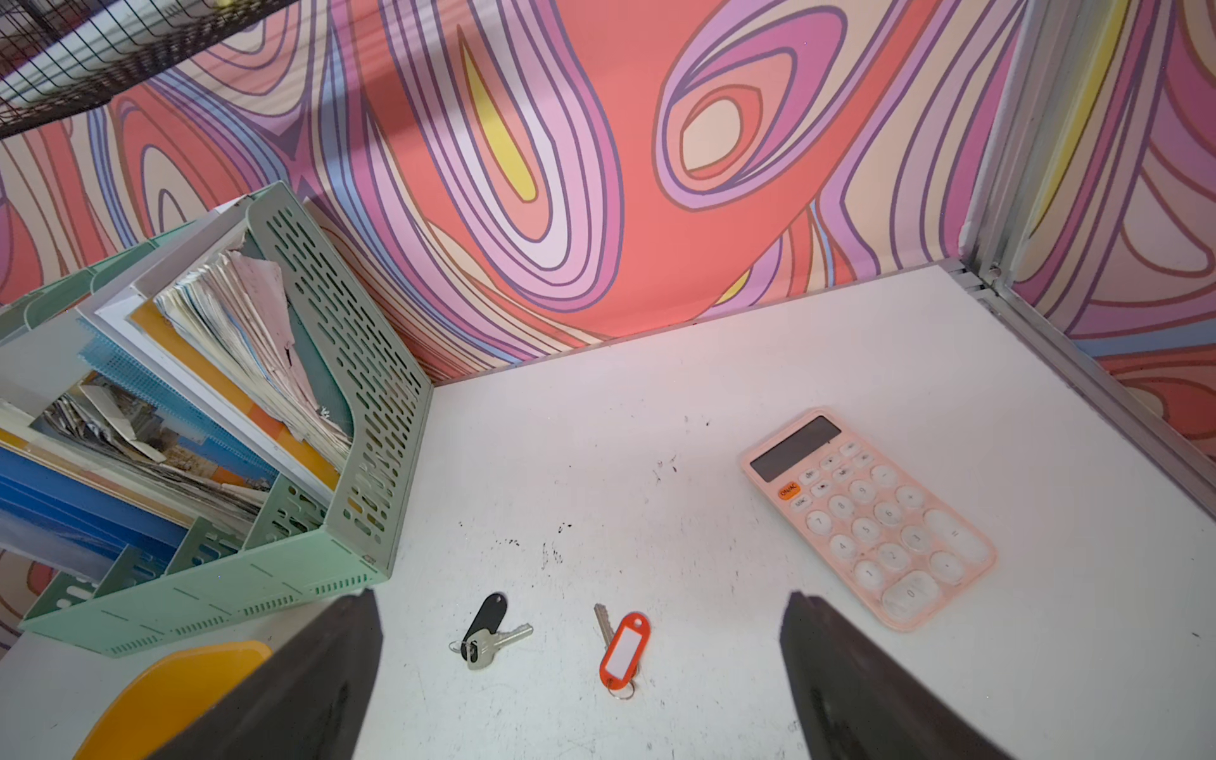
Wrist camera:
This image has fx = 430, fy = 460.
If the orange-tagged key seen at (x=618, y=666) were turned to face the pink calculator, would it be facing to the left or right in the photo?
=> Right
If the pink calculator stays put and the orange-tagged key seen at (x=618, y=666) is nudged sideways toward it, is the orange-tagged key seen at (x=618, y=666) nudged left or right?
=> Right
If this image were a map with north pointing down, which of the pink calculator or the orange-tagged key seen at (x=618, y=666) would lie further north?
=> The orange-tagged key
